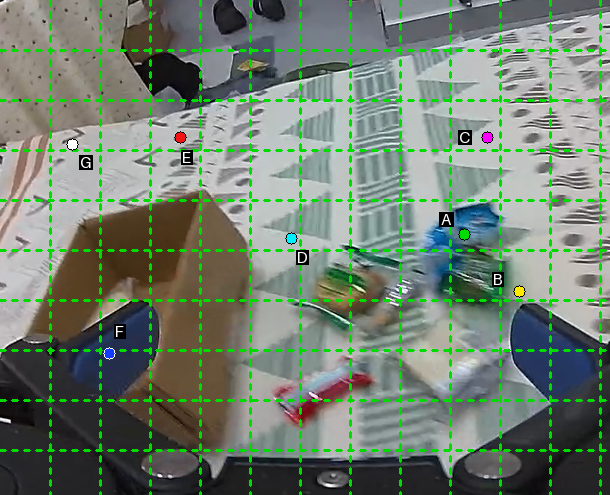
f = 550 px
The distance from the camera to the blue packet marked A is 451 millimetres.
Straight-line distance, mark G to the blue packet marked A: 686 millimetres.
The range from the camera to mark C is 554 millimetres.
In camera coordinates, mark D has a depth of 555 millimetres.
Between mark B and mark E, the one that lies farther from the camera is mark E.
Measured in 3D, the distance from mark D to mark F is 447 millimetres.
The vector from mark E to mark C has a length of 436 millimetres.
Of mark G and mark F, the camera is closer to mark F.
